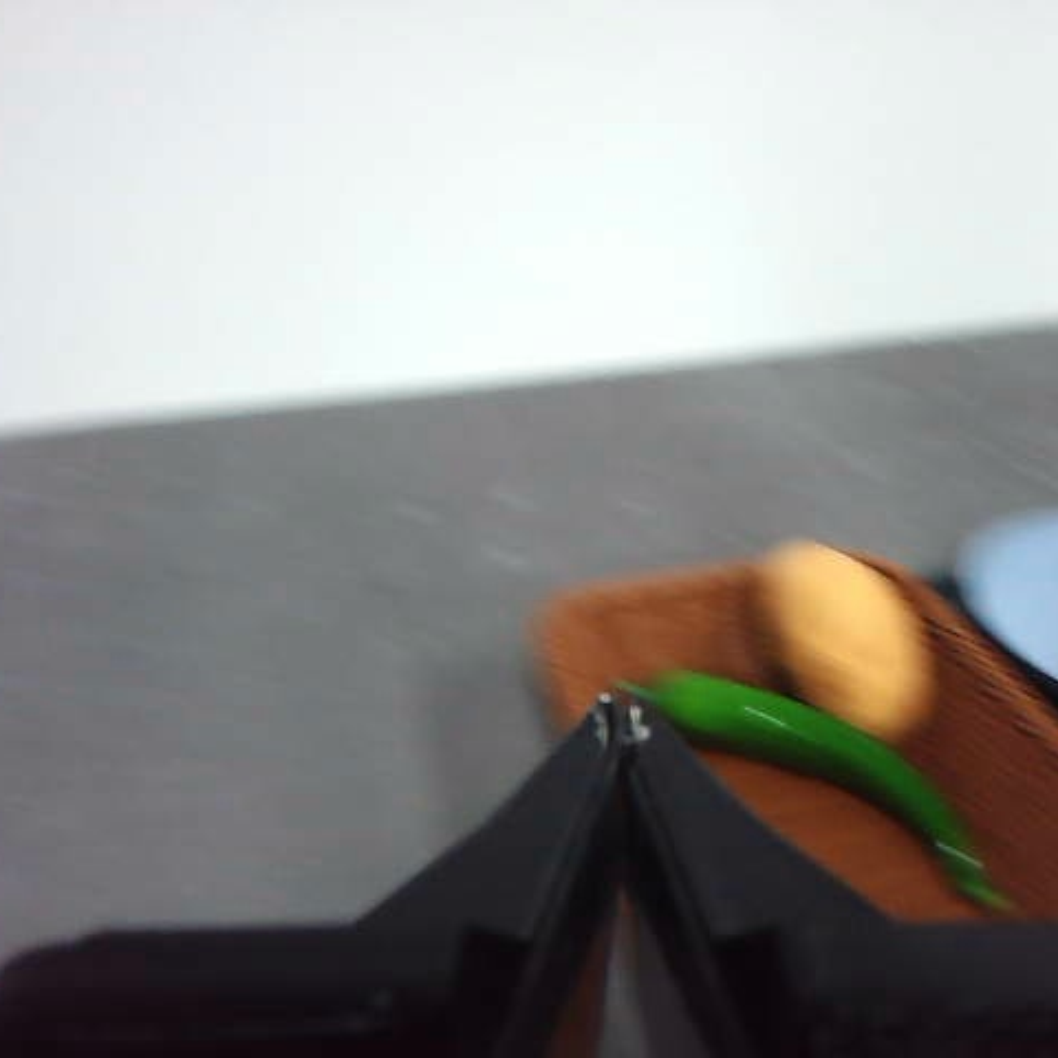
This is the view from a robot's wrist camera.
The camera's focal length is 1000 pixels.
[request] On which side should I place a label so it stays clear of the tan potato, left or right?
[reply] Left.
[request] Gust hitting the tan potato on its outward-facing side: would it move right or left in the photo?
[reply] Left.
